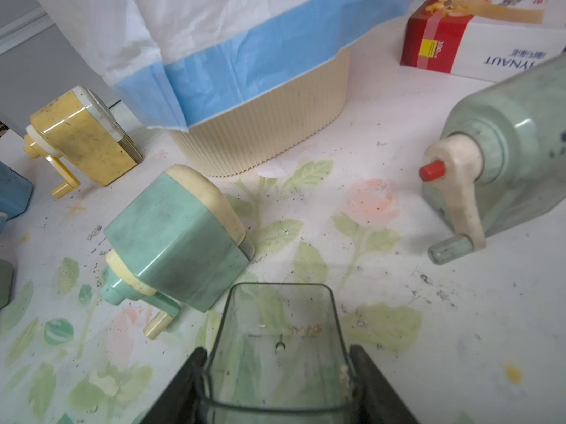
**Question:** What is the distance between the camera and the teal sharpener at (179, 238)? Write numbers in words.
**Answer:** thirteen centimetres

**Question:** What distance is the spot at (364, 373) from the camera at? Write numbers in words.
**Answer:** seven centimetres

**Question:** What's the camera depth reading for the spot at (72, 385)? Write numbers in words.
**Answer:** seventeen centimetres

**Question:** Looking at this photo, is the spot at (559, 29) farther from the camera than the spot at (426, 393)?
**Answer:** yes

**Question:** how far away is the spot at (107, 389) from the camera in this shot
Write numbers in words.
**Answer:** sixteen centimetres

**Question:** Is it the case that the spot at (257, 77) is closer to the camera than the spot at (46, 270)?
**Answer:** yes

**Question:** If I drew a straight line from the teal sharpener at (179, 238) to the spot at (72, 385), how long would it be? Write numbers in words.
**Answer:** sixteen centimetres

